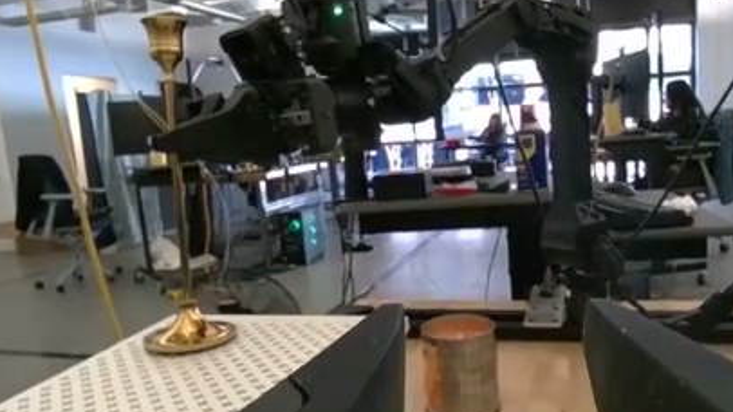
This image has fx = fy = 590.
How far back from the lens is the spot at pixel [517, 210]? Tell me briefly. The spot at pixel [517, 210] lies at roughly 42.7 in from the camera.
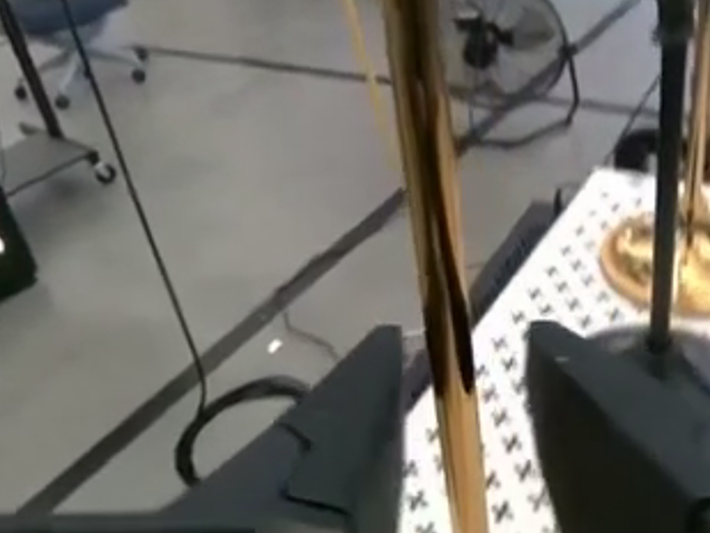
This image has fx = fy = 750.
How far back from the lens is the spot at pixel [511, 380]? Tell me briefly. The spot at pixel [511, 380] lies at roughly 10.1 in from the camera.
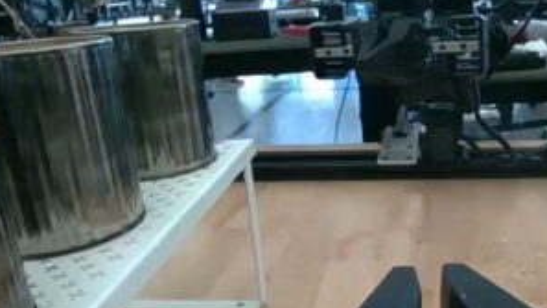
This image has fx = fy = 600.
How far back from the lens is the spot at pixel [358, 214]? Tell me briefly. The spot at pixel [358, 214] lies at roughly 25.7 in from the camera.
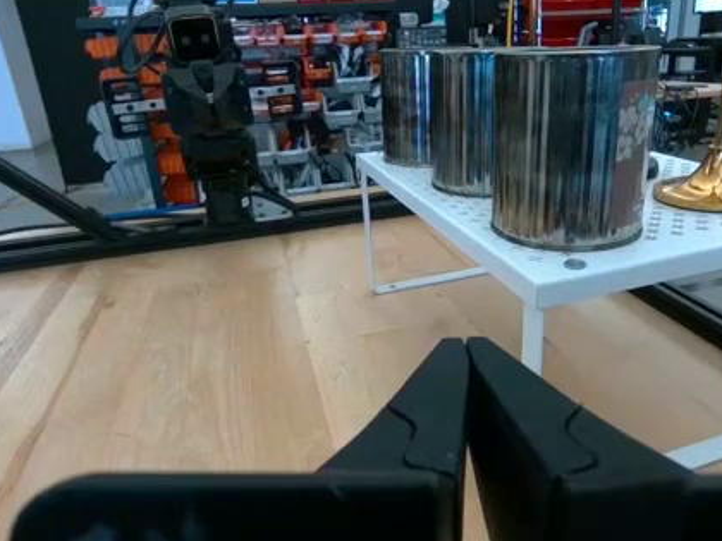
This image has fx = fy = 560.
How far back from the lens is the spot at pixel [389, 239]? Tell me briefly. The spot at pixel [389, 239] lies at roughly 27.5 in from the camera.
